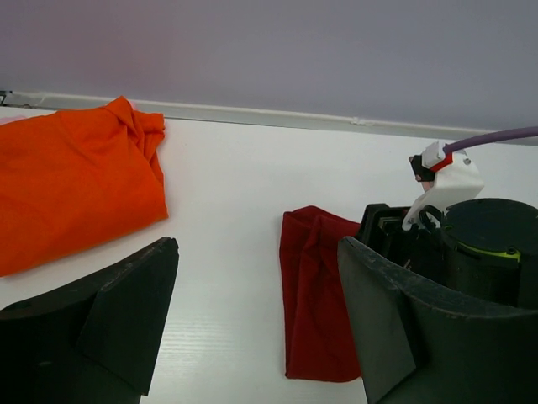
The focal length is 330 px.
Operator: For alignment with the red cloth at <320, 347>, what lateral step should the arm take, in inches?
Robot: 2.5 inches to the right
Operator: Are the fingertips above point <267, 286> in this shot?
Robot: yes
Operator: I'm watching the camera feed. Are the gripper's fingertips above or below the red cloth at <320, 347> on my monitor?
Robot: above
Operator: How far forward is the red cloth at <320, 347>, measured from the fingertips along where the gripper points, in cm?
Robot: 3.2 centimetres
